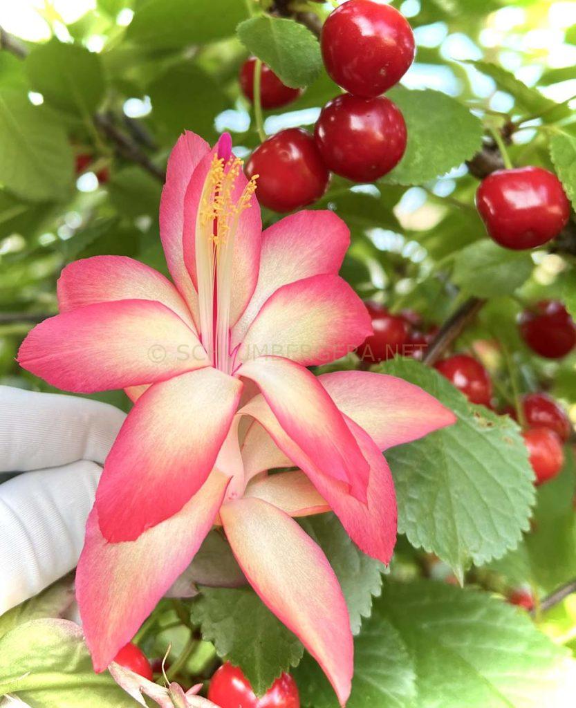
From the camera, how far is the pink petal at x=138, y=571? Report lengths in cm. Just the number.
12.8
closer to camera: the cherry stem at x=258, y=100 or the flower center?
flower center
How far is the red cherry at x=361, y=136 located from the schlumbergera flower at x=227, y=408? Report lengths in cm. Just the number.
5.6
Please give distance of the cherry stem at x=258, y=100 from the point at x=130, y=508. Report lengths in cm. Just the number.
8.5
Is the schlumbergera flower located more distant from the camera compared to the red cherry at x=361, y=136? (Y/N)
N
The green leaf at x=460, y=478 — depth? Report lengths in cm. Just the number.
17.3
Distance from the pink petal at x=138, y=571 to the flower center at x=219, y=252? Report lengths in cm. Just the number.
4.5
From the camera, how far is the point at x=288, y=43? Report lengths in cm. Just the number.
16.0
